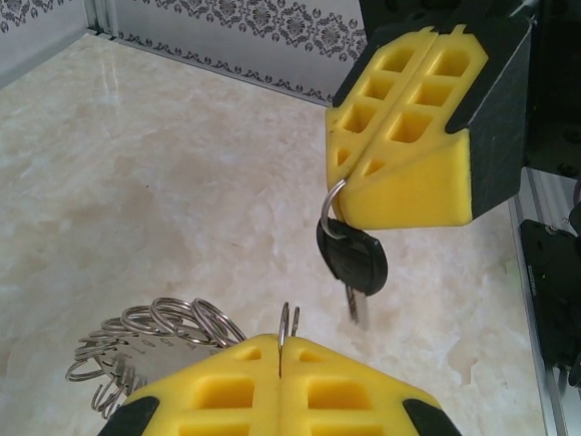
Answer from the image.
Operator: Does this frame include the walls?
Robot: yes
Operator: Guess how far the surface at (324, 35) is from the lens.
Robot: approx. 25.2 inches
Operator: Is the surface at (34, 24) or the surface at (338, 322) the nearer one?
Robot: the surface at (338, 322)
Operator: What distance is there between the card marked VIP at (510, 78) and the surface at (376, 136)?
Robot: card marked VIP not found
Operator: Point to the key, then give the depth in inches.
Robot: (352, 258), 5.1 inches
Operator: Find the table. Give the pixel, then the depth in inches.
Robot: (114, 169), 18.0 inches
